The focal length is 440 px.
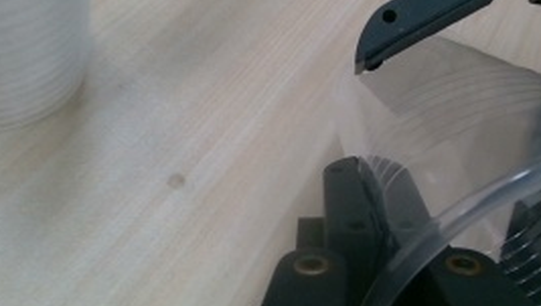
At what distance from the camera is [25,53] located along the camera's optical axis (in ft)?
0.439

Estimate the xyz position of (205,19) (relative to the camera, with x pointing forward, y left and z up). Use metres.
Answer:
(0.206, 0.029, 0.061)

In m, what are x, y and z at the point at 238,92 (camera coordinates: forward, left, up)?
(0.198, 0.014, 0.027)

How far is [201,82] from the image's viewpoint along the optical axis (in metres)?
0.193

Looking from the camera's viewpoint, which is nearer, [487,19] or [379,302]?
[379,302]

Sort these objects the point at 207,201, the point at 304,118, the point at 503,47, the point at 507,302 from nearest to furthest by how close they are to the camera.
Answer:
the point at 507,302 < the point at 207,201 < the point at 304,118 < the point at 503,47

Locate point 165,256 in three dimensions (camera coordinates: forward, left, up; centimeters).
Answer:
(16.2, 3.7, -3.7)

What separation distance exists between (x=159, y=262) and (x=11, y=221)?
1.88 inches

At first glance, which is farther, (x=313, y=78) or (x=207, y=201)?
(x=313, y=78)

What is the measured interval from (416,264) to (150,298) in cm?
11.1

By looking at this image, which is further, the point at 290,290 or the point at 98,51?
the point at 98,51

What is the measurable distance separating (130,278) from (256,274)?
4.5cm

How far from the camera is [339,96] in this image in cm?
21.7

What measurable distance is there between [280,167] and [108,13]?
9.5cm

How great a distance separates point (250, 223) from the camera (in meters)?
0.177

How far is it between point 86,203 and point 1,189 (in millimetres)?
25

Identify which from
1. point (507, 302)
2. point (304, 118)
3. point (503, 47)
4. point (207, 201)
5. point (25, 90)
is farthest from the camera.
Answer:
point (503, 47)

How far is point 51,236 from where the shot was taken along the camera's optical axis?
0.152 m

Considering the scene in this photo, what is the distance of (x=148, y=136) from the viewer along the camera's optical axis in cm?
17.6

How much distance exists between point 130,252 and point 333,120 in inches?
4.21

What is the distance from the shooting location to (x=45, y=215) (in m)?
0.154

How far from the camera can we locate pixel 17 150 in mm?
159

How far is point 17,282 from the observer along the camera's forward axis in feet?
0.473
